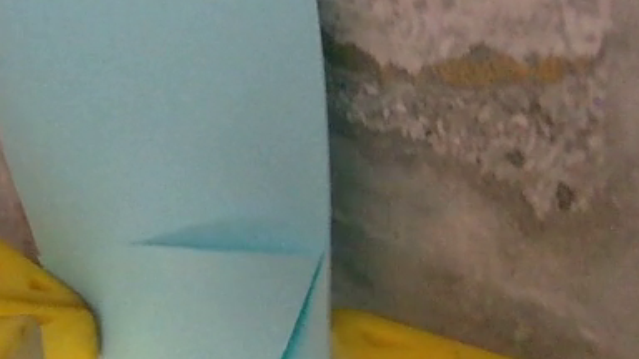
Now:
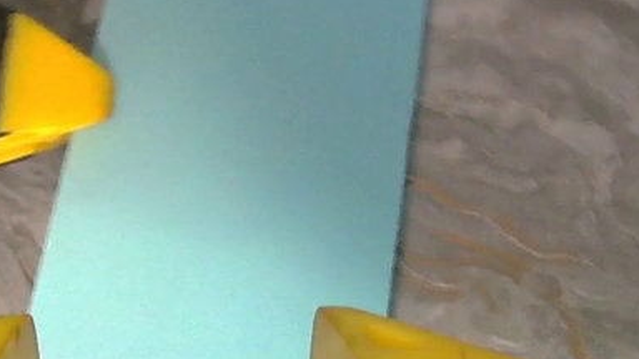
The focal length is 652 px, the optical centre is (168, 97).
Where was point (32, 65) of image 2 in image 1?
out of view
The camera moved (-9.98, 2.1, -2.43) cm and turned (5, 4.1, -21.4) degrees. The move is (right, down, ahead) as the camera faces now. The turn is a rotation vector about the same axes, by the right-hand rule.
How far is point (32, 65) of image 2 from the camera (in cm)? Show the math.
In image 1: out of view, so can't triangulate
Depth by eye ≈ 18.3 cm
